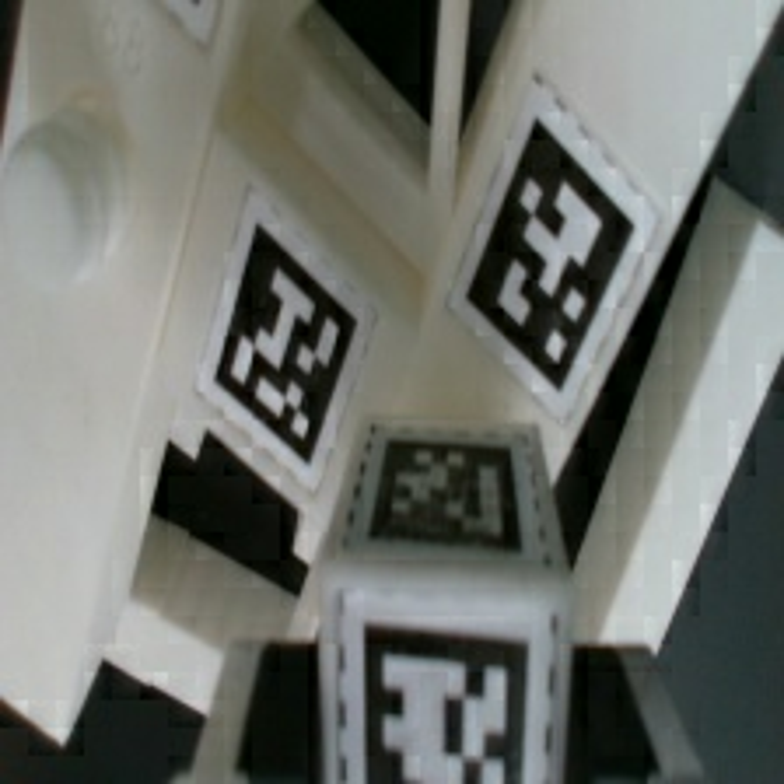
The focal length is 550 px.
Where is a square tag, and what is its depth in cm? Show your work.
Pixel: (561, 236)
Edges: (481, 222), (639, 287)
Size in pixels = √((639 - 481)² + (287 - 222)²) = 171 px
True size ≈ 3.1 cm
Depth = focal length · true size / size in pixels = 550 · 3.1 / 171 = 10.0 cm
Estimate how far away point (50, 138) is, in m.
0.094
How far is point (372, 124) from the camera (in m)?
0.113
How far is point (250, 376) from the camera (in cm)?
11.5
